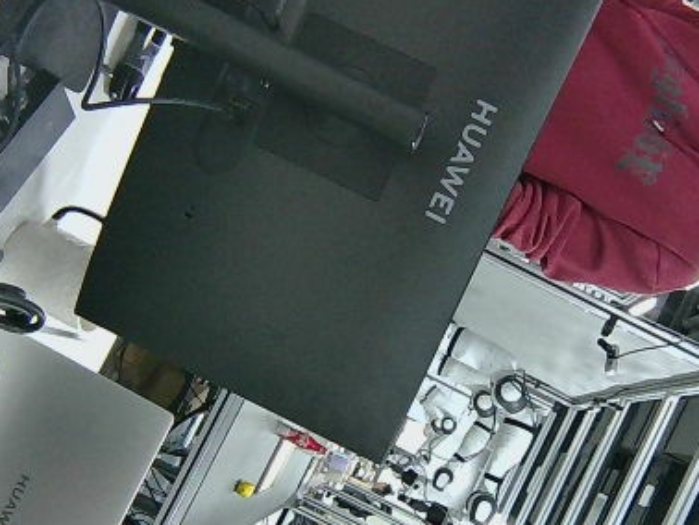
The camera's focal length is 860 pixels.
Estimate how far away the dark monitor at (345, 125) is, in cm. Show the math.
Actual size ≈ 31.1 cm
Edges: (179, 48), (504, 200)
Apparent size = √((504 − 179)² + (200 − 48)²) = 359 px
Depth = focal length × actual size ÷ apparent size = 860 × 31.1 ÷ 359 = 74.5 cm
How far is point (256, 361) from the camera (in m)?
0.757
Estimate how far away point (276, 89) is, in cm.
73.3
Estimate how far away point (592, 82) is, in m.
1.392
